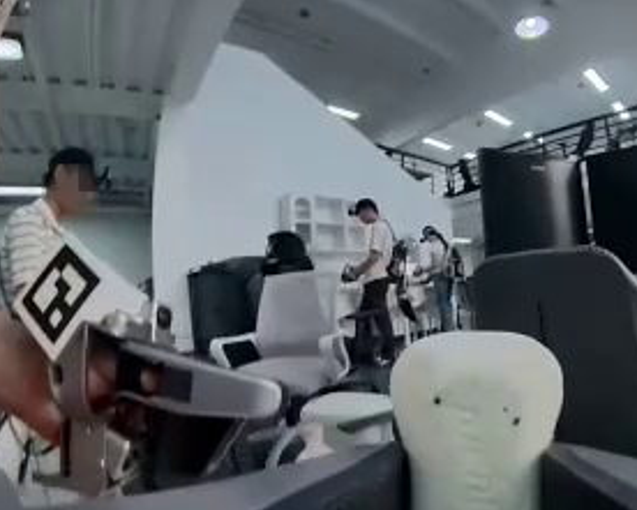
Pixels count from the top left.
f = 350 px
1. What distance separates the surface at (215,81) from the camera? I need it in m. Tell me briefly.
Roughly 3.69m from the viewpoint.
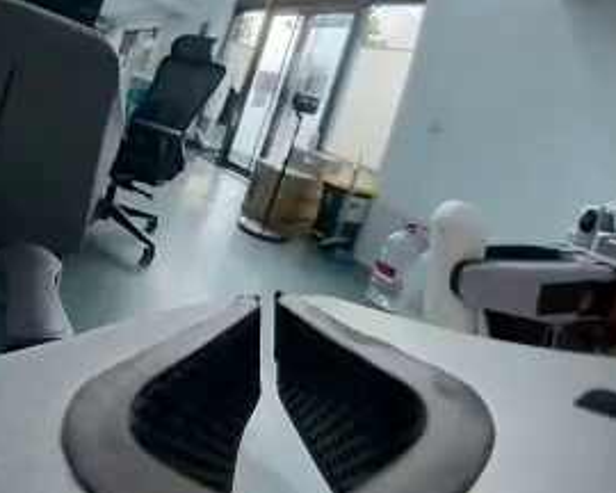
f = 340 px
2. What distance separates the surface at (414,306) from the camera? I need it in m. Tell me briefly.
Roughly 1.94m from the viewpoint.
